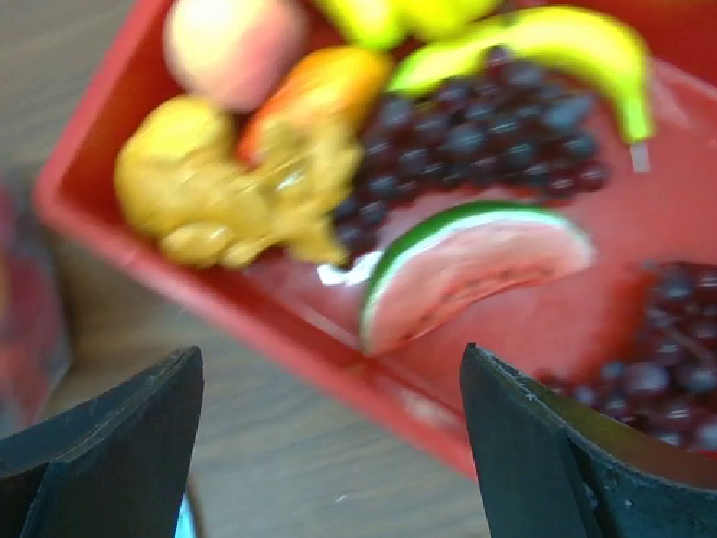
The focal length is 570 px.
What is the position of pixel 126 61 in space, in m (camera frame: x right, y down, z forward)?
(-0.132, -0.118, 0.320)

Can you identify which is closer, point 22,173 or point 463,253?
point 463,253

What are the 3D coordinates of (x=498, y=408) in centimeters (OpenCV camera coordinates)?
(2.8, 2.8, 11.5)

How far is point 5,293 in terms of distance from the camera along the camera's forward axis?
0.956ft

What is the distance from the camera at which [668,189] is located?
1.190 ft

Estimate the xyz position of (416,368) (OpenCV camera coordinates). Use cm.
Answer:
(3.7, 6.5, 36.8)

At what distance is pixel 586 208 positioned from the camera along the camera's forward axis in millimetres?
366

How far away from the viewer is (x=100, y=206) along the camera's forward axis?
352 mm

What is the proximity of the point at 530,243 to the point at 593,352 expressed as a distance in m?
0.085

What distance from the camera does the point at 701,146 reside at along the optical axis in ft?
1.190

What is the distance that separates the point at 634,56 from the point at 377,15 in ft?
0.499

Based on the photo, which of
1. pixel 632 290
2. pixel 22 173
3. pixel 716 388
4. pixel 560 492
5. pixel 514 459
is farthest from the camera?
pixel 22 173

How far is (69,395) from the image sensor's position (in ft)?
1.278

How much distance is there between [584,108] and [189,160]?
21.6 centimetres

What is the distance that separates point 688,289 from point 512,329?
0.100 metres

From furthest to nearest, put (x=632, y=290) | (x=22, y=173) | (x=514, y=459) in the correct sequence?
(x=22, y=173) → (x=632, y=290) → (x=514, y=459)

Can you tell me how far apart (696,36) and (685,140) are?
2.42 inches

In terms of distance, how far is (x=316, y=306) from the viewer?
1.234ft

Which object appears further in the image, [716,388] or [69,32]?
[69,32]

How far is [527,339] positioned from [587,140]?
4.96 inches

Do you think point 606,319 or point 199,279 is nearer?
point 199,279

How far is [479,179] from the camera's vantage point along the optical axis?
334 mm

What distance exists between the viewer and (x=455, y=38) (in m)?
0.333
